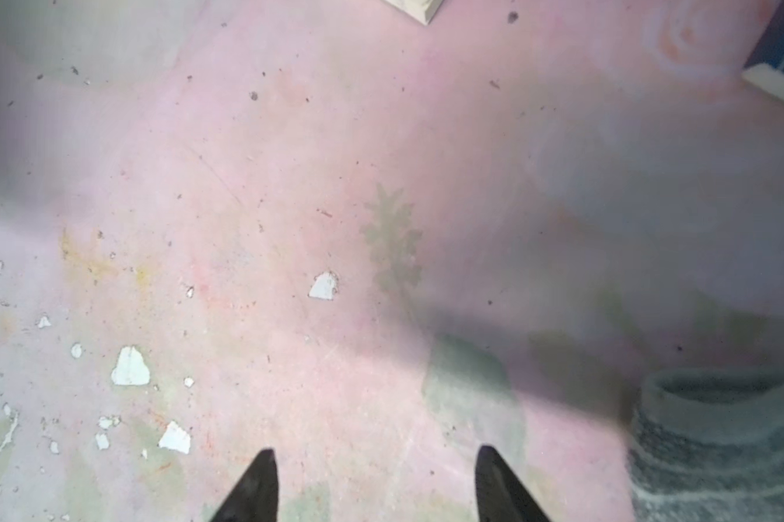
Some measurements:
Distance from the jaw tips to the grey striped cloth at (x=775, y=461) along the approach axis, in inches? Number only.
0.2

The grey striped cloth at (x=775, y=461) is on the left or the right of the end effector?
right

